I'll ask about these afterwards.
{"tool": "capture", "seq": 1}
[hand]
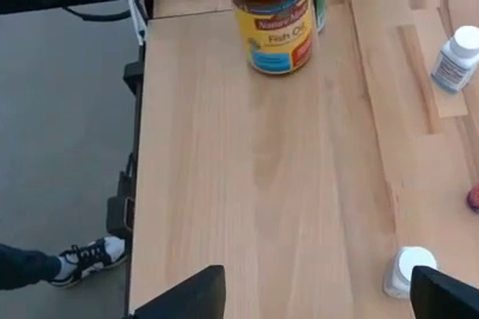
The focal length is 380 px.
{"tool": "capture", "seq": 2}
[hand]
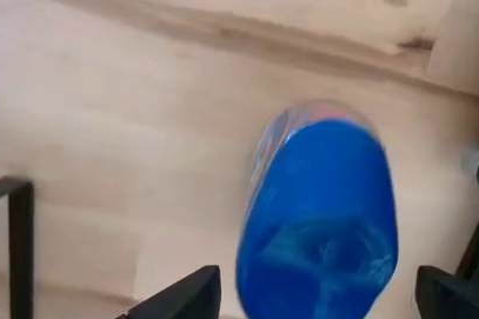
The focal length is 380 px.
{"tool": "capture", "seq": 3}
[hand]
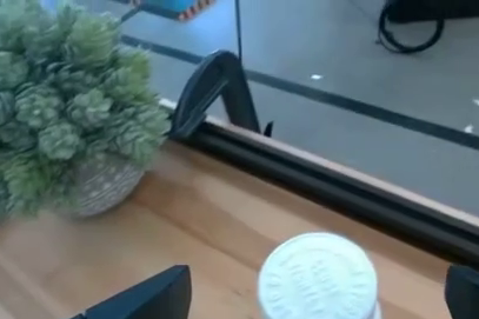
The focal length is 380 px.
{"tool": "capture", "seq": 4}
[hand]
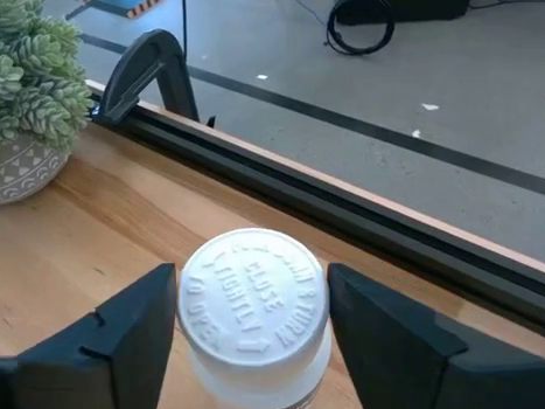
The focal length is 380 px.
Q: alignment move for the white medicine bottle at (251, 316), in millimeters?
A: left 3 mm, then down 3 mm
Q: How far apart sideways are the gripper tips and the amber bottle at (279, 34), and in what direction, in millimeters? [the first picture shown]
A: left 19 mm
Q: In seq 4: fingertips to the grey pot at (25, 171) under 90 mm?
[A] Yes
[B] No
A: [B]
